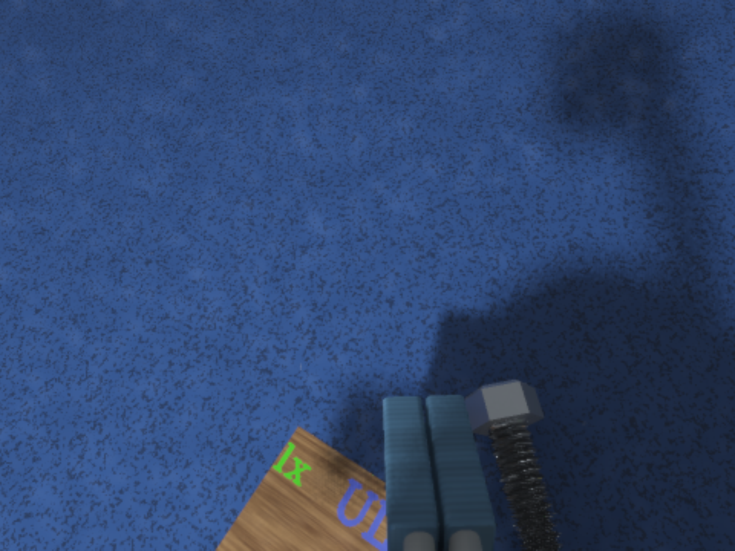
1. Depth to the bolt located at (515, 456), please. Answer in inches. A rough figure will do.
It's 5 in away.
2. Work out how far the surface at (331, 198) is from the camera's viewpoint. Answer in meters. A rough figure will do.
It's 0.20 m away.
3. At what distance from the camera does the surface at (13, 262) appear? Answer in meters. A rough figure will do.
Its depth is about 0.22 m.
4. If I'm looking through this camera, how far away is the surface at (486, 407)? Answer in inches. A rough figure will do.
Maybe 5 in.
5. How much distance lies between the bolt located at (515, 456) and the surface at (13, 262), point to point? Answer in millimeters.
Around 216 mm, point to point.
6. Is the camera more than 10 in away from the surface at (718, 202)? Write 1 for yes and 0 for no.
0
